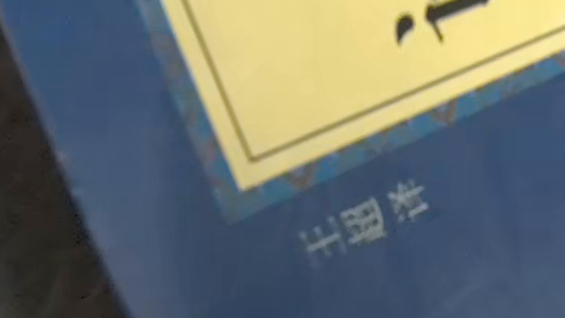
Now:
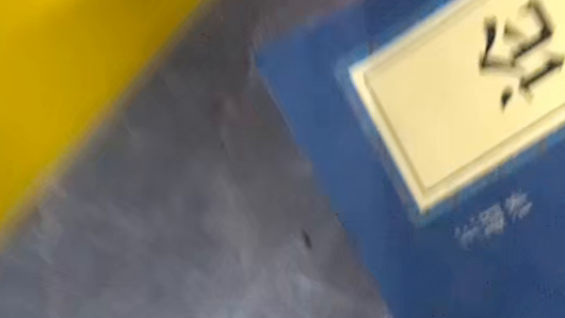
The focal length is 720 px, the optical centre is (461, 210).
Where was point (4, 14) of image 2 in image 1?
out of view
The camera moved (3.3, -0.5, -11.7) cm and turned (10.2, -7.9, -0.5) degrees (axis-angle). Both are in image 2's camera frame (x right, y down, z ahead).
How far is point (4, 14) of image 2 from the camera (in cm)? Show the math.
In image 1: out of view, so can't triangulate
Depth by eye ≈ 19.7 cm
